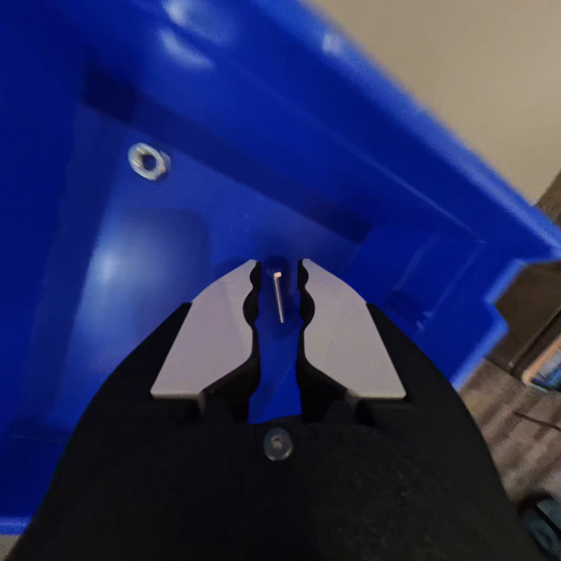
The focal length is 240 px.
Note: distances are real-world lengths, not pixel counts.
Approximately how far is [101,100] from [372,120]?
139 millimetres

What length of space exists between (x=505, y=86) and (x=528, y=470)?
3.146 meters

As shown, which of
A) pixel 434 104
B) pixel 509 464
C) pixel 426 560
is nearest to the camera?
pixel 426 560

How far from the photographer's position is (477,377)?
55.59 inches

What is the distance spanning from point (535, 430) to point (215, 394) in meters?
2.777

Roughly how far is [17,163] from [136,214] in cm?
5.0

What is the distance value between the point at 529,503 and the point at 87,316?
368.4 centimetres

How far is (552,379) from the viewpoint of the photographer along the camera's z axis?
901 millimetres

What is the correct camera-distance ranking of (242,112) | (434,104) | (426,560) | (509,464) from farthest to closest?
(509,464) → (434,104) → (242,112) → (426,560)

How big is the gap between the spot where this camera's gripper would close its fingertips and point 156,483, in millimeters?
113

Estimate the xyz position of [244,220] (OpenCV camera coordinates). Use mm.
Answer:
(-24, -40, 157)

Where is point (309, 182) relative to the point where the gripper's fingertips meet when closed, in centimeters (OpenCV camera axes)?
(1.8, -5.0, 0.1)

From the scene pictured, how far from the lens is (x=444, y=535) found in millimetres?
38

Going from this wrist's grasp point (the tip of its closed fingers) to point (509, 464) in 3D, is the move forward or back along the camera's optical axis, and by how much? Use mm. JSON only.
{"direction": "forward", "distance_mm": 1723}

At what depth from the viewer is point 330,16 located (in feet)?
0.419

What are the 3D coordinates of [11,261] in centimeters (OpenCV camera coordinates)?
(-13.5, -1.0, 11.9)

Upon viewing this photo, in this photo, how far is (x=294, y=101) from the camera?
0.072 meters

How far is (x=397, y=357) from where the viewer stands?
0.238 feet

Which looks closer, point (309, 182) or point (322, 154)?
point (322, 154)

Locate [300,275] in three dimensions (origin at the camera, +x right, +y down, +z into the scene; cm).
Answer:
(1.1, -0.3, 12.2)

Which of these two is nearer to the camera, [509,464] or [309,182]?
[309,182]

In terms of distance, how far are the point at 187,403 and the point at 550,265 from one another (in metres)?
1.357

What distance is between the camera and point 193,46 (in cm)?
6.9

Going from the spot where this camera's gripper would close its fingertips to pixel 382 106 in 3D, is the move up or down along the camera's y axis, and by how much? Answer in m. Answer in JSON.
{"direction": "up", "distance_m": 0.033}

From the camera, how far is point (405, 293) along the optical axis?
0.432 feet

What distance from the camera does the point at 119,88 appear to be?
0.119 meters

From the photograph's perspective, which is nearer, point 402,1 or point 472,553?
point 472,553
